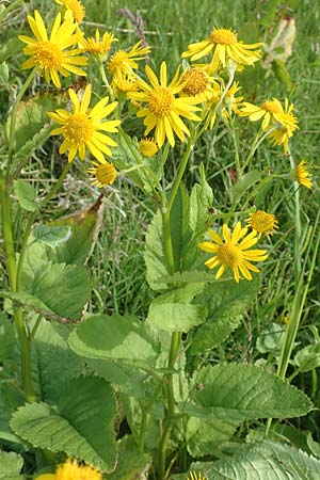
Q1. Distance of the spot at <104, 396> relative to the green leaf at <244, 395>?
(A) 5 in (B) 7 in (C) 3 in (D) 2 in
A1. C

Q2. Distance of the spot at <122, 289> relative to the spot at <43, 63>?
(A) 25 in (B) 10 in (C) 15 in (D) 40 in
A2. B

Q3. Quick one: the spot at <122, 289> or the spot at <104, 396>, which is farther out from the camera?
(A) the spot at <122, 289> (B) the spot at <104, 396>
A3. A

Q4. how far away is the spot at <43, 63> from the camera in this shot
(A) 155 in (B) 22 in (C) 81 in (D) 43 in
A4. B

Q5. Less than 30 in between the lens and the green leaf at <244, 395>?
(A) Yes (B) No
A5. A

